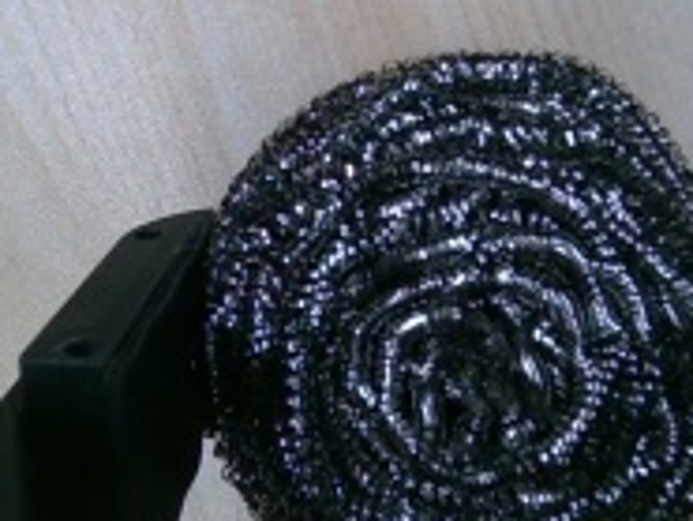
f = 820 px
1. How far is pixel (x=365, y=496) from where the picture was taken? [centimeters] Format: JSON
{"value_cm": 7.7}
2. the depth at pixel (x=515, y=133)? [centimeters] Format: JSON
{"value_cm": 7.4}
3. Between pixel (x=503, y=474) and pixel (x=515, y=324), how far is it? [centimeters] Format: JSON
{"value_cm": 1.4}
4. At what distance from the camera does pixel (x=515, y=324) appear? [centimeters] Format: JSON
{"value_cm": 7.3}
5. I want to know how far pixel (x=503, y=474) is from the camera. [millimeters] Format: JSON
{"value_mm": 75}
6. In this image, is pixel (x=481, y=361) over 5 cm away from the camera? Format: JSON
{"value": true}
